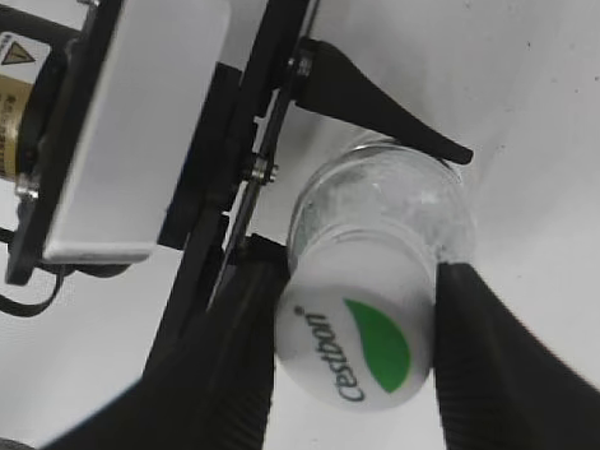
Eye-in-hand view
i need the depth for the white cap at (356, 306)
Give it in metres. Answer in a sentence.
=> The camera sees the white cap at (356, 306) at a depth of 0.112 metres.
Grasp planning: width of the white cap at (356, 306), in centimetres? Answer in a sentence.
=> To grasp the white cap at (356, 306), the gripper must open about 2.9 centimetres.
